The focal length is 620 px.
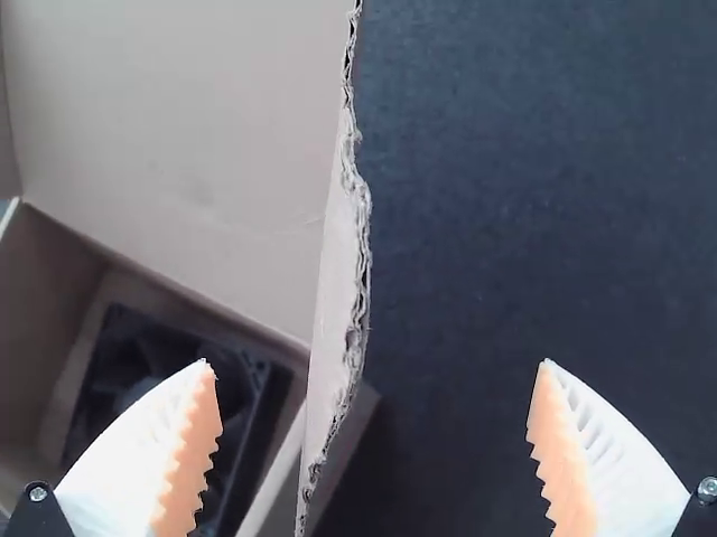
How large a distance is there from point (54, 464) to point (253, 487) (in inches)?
4.96

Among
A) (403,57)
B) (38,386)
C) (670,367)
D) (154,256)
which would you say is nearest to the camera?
(154,256)

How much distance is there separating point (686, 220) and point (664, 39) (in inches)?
4.88

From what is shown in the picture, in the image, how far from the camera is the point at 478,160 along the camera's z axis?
302mm

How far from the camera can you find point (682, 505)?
3.40 inches

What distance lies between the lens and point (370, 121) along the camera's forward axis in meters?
0.319

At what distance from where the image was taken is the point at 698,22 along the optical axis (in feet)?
1.007

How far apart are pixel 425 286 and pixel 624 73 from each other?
171 mm

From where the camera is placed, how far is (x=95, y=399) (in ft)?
0.871

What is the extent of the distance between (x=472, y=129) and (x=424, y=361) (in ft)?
0.402

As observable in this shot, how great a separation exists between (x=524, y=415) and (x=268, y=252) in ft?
0.459

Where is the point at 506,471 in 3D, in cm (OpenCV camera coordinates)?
(6.1, 8.4, 25.4)

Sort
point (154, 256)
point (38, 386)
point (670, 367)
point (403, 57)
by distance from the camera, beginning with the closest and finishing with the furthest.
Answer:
1. point (154, 256)
2. point (670, 367)
3. point (38, 386)
4. point (403, 57)

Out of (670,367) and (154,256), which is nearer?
(154,256)

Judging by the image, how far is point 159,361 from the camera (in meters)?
0.268

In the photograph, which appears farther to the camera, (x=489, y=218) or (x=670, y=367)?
(x=489, y=218)

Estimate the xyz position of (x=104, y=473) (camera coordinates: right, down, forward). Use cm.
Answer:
(-4.8, 3.5, 9.8)

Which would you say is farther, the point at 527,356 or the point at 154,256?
the point at 527,356

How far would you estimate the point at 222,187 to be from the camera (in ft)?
0.616

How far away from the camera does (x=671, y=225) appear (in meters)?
0.273

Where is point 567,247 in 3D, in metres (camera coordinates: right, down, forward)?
(0.095, -0.016, 0.280)

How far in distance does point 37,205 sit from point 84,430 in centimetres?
11.0

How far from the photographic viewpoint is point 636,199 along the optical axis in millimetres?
281
